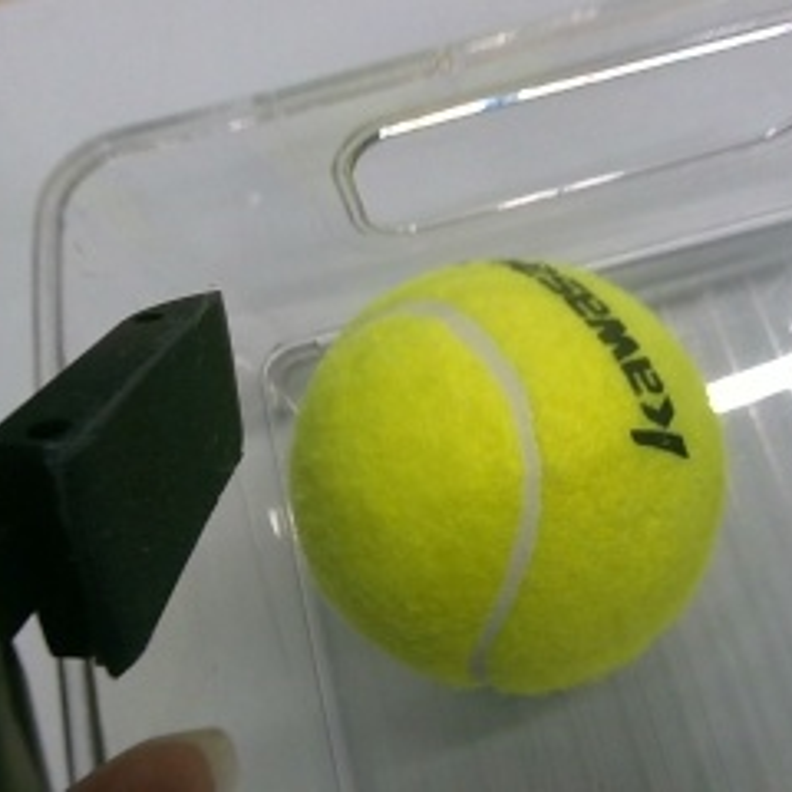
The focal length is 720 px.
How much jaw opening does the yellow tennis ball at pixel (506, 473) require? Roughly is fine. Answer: 0.06 m
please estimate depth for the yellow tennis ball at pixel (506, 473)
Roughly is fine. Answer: 0.08 m
